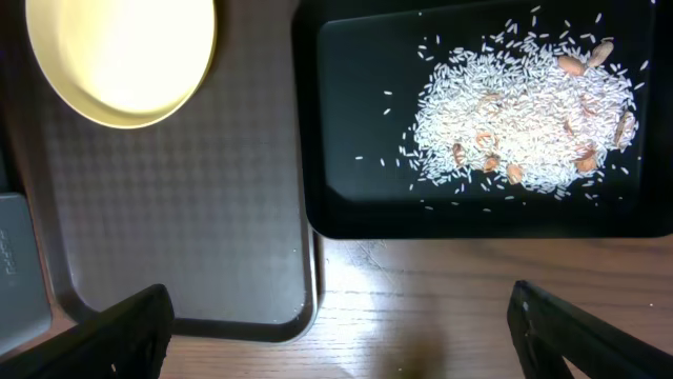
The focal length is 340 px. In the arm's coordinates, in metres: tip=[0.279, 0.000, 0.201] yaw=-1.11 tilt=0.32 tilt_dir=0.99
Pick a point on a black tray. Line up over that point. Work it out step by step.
Black tray: at (355, 36)
Spot straight below the gripper: (374, 192)
Error right in the image ~ -0.018 m
Error up in the image ~ 0.130 m
Image right, in the arm's axes = (cos(yaw), sin(yaw)) = (cos(-1.11), sin(-1.11)) = (0.445, -0.896)
Image up, in the arm's axes = (-sin(yaw), cos(yaw)) = (0.896, 0.445)
Move = error right * image right + error up * image up = -0.018 * (0.445, -0.896) + 0.130 * (0.896, 0.445) = (0.108, 0.074) m
New position = tip + move = (0.279, 0.000) + (0.108, 0.074) = (0.387, 0.074) m
Distance to move = sqrt(0.108**2 + 0.074**2) = 0.131 m
Already lined up (within 0.02 m)? 0.131 >= 0.02, so no
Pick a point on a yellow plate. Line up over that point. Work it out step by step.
Yellow plate: at (122, 51)
Spot straight below the gripper: (374, 192)
Error right in the image ~ -0.236 m
Error up in the image ~ 0.125 m
Image right, in the arm's axes = (cos(yaw), sin(yaw)) = (cos(-1.11), sin(-1.11)) = (0.445, -0.896)
Image up, in the arm's axes = (-sin(yaw), cos(yaw)) = (0.896, 0.445)
Move = error right * image right + error up * image up = -0.236 * (0.445, -0.896) + 0.125 * (0.896, 0.445) = (0.007, 0.267) m
New position = tip + move = (0.279, 0.000) + (0.007, 0.267) = (0.286, 0.267) m
Distance to move = sqrt(0.007**2 + 0.267**2) = 0.267 m
Already lined up (within 0.02 m)? 0.267 >= 0.02, so no
